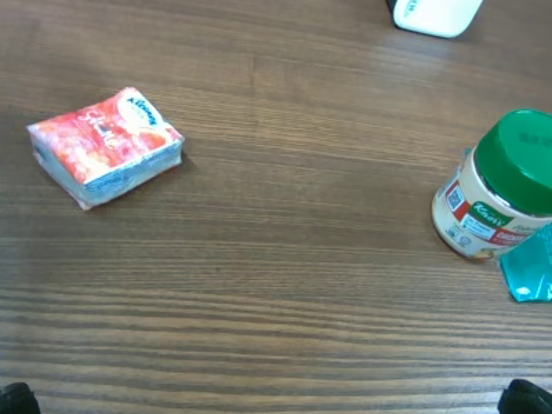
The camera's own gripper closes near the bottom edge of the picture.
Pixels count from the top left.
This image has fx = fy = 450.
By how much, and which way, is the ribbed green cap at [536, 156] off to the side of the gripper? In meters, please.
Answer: right 0.15 m
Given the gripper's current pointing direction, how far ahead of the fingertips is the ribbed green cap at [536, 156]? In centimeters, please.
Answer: about 18 cm
